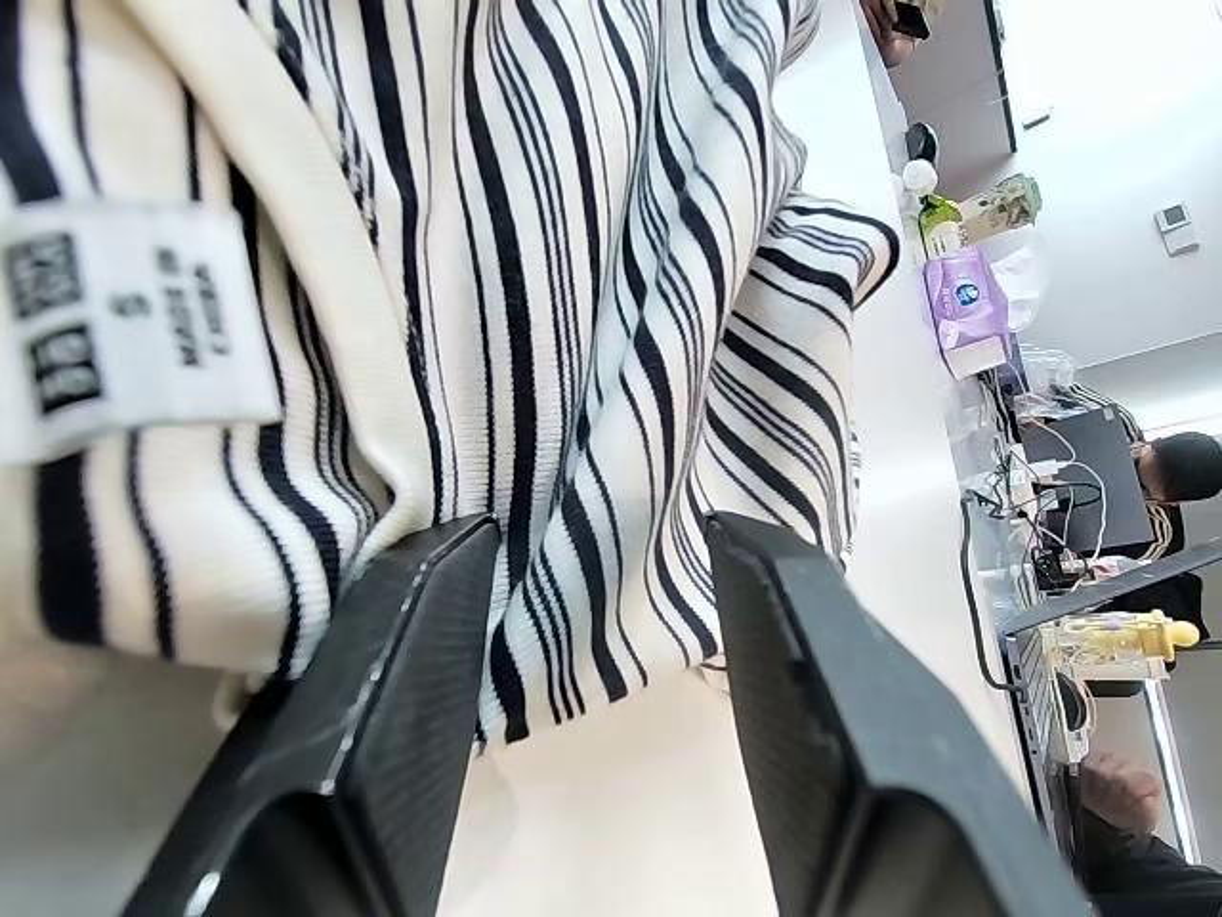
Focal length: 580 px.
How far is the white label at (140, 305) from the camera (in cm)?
6.0
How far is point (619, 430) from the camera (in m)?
0.110
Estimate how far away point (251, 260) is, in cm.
6.8
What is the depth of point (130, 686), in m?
0.071
